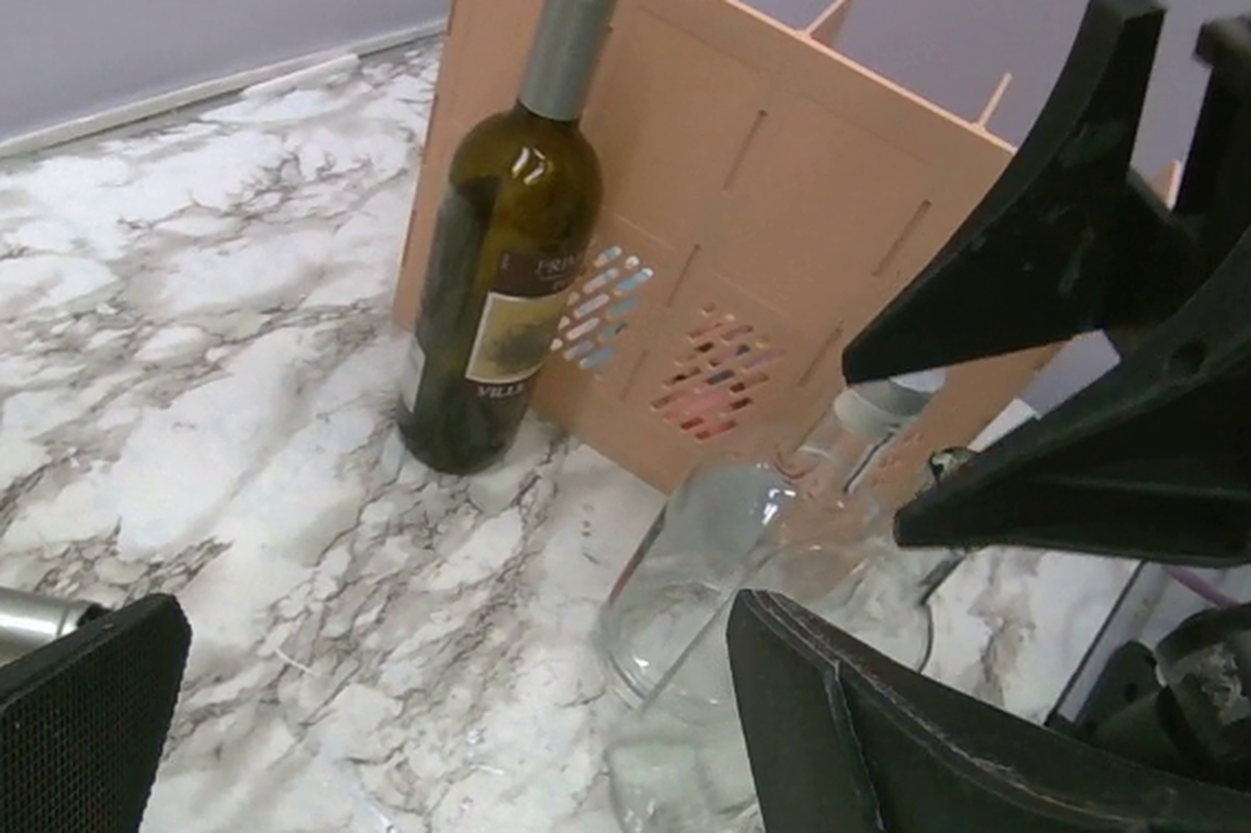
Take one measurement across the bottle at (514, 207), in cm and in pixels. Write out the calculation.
Physical size ~ 6.8 cm
Edges: (448, 190), (592, 228)
Size in the image = sqrt((592 - 448)**2 + (228 - 190)**2) = 149 px
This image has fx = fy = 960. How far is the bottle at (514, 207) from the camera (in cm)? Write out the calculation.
Depth = focal length * physical size / size in the image = 960 * 6.8 / 149 = 43.8 cm
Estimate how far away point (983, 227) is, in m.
0.270
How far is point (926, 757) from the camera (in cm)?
8.6
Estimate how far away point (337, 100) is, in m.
0.767
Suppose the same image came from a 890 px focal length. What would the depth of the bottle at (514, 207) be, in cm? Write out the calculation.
Depth = focal length * physical size / size in the image = 890 * 6.8 / 149 = 40.6 cm
